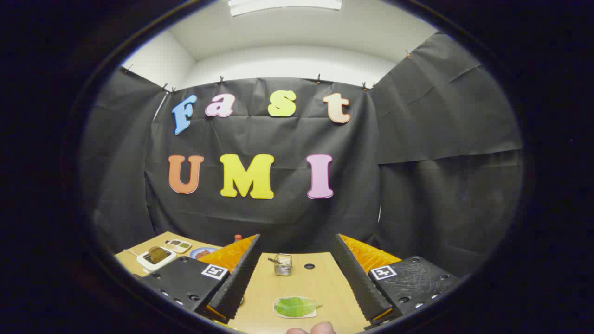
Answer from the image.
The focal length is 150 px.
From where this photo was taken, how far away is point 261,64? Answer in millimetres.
953 millimetres
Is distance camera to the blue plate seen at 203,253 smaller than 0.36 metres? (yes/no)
no
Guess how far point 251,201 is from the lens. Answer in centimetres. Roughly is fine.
91 centimetres
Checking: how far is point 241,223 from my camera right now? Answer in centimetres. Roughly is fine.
88 centimetres
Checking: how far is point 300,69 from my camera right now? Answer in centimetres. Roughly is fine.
97 centimetres
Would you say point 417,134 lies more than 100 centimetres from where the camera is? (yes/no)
no
